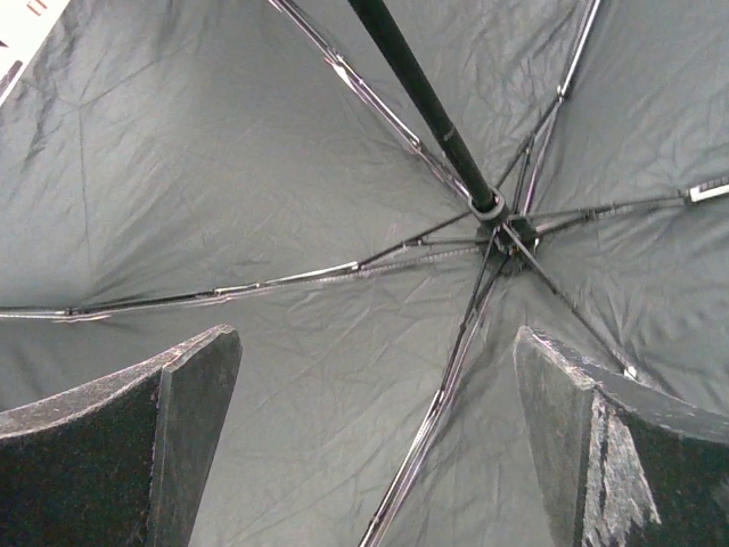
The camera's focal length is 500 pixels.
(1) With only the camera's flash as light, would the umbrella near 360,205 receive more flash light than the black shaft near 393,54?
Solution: no
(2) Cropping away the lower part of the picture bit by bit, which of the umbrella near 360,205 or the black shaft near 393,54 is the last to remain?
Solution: the black shaft
